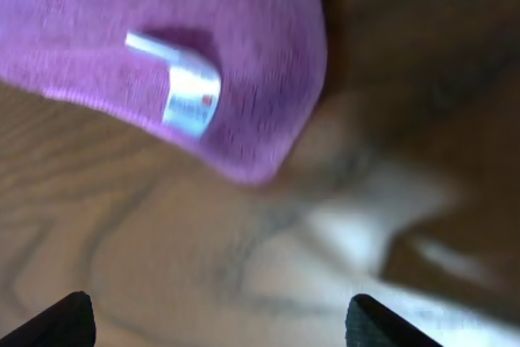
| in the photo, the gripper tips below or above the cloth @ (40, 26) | below |
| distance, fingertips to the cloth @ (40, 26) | 121 millimetres |
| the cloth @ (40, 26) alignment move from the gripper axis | left 65 millimetres / up 66 millimetres |
